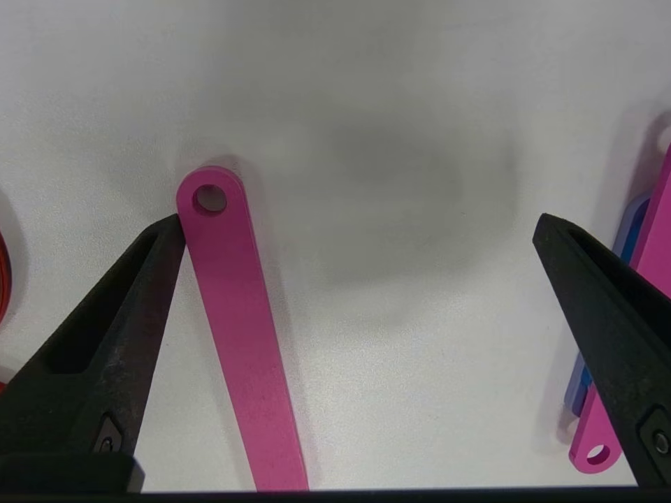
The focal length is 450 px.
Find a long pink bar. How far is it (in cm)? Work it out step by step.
Location: (219, 235)
Edge pixels: (214, 337), (273, 324)
Size in pixels = sqrt((273 - 214)^2 + (337 - 324)^2) = 60 px
Actual size: about 1.8 cm
Depth = focal length * actual size / size in pixels = 450 * 1.8 / 60 = 13.5 cm
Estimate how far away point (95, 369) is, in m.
0.074
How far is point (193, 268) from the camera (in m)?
0.127
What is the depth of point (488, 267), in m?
0.147
